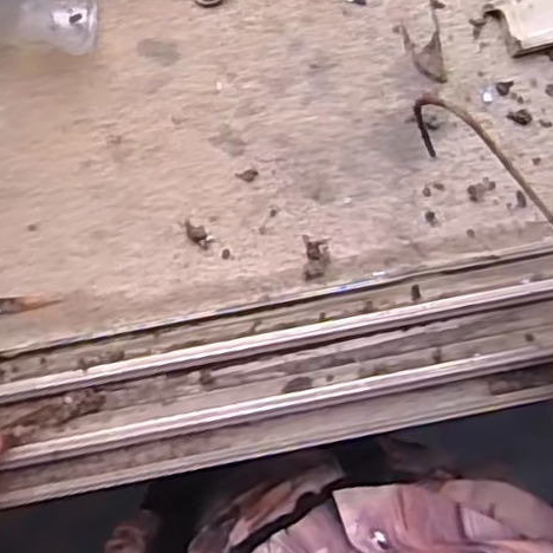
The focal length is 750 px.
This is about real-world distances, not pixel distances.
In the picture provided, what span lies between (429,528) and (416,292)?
0.113 m

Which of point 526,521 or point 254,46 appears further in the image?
point 526,521

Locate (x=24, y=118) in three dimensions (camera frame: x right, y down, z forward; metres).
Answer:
(-0.139, -0.087, 0.403)

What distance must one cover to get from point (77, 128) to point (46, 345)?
116 mm

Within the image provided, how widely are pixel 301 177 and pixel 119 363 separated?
0.134 metres

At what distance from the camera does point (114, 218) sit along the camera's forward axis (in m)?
0.400

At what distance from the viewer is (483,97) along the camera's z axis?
0.404m

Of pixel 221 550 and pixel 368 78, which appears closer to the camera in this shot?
pixel 368 78

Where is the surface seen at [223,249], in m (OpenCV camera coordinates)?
(-0.028, -0.015, 0.402)

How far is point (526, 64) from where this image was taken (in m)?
0.407

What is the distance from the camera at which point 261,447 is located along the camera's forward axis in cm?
38.2

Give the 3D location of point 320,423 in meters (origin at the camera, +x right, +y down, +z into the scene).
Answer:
(0.022, 0.071, 0.384)

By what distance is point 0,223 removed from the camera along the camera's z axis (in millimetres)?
401

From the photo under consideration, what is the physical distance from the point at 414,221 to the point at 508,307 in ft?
0.216

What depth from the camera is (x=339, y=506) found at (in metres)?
0.383

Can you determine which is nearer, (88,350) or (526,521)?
(88,350)

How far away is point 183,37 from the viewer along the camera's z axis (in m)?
0.401

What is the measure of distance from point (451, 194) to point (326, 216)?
0.070 meters

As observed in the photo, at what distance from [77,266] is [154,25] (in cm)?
13.9

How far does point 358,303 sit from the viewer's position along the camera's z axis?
0.393 metres

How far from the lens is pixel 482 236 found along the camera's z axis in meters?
0.404
